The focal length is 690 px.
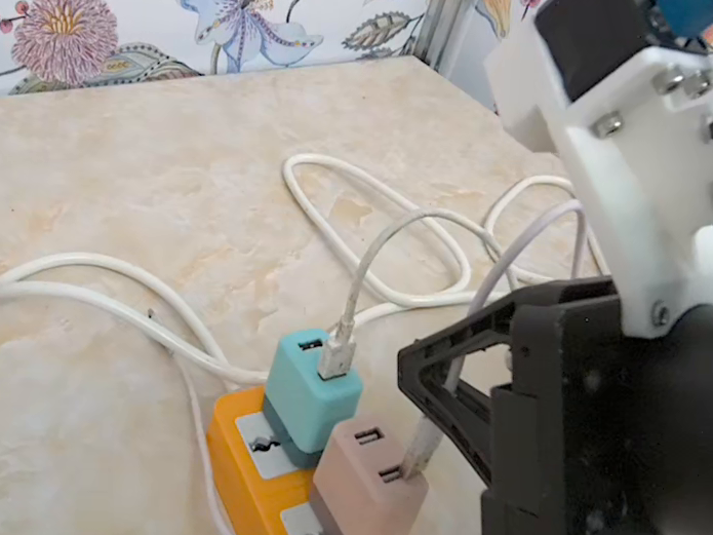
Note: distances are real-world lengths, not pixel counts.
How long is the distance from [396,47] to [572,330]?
762 millimetres

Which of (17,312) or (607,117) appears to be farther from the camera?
(17,312)

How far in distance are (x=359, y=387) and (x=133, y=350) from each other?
146 millimetres

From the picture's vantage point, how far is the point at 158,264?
17.10 inches

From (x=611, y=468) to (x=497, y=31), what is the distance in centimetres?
75.6

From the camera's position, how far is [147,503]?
0.310 metres

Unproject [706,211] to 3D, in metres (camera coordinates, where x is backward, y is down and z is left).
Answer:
(-0.171, -0.012, -0.081)

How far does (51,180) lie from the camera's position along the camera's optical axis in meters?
0.466

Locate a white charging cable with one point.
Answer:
(424,451)

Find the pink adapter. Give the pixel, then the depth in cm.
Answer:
[369, 505], 26.1 cm

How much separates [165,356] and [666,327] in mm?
276

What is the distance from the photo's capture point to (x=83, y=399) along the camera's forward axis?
34.1 centimetres

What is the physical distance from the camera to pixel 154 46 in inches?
25.01

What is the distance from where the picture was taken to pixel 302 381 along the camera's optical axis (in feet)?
0.970

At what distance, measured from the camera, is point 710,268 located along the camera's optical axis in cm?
17.8

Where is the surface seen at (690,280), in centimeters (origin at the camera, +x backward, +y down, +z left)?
(-17.5, 0.3, -8.0)

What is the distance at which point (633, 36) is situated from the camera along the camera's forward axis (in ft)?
0.565

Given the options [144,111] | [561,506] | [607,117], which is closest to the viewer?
[561,506]

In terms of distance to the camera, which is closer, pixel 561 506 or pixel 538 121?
pixel 561 506
